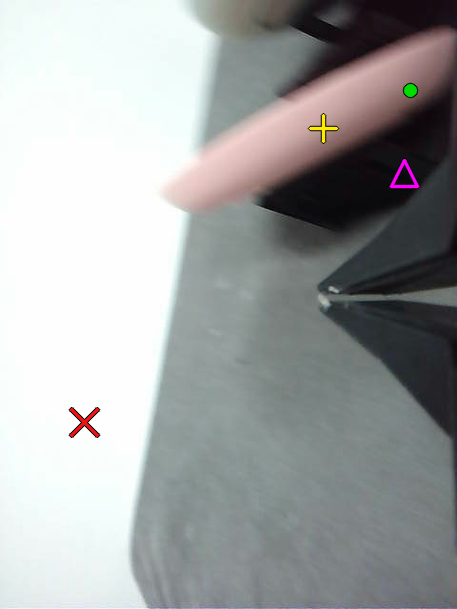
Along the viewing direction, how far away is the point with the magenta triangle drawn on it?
Looks like 25.9 centimetres.
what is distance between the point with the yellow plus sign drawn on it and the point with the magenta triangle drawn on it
Close to 8.1 centimetres.
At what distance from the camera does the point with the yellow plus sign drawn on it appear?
Estimated at 20.6 centimetres.
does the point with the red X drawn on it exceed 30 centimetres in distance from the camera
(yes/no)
yes
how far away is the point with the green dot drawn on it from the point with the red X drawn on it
63.0 centimetres or so.
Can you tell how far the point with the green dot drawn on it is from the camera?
The point with the green dot drawn on it sits about 21.2 centimetres away.
